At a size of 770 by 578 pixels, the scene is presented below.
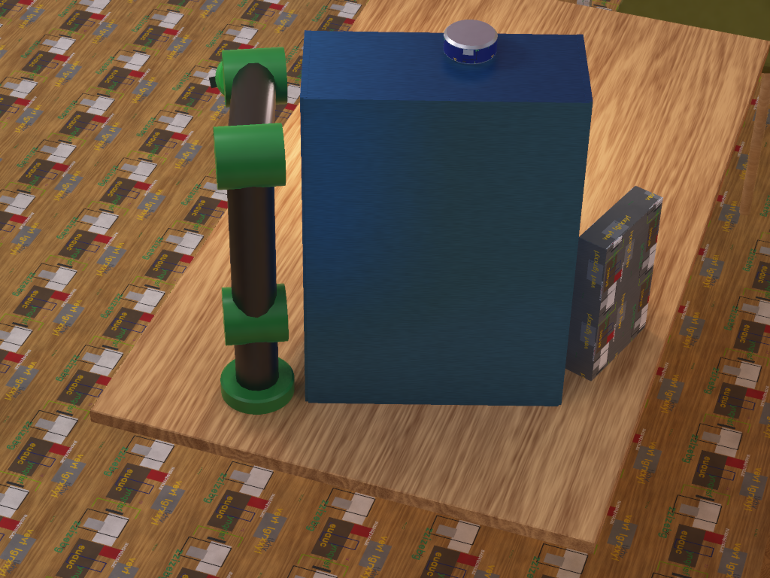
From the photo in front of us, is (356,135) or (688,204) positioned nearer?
(356,135)

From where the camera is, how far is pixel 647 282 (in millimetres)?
3351

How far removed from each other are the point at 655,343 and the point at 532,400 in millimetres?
290

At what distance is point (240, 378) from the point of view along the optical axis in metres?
3.237

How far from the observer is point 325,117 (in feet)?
9.443

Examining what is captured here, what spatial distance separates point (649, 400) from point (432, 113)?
156.6 centimetres

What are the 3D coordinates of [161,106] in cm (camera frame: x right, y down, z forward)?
(-61.3, -50.0, 511.9)

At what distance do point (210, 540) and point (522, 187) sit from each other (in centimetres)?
130.2

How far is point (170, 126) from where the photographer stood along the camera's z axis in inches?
198.77

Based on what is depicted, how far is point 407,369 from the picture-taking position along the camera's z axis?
3.216 metres

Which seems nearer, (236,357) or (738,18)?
(236,357)

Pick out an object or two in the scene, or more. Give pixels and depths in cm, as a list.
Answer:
- can (470, 41): 292.3 cm

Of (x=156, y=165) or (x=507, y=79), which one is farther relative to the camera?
(x=156, y=165)

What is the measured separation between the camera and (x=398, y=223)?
301.2 cm

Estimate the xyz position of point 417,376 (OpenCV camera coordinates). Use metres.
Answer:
(0.057, 0.151, 3.227)

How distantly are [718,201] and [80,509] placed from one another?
1.870 m

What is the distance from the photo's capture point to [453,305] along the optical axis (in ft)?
10.244

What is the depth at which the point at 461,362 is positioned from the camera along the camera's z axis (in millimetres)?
3205
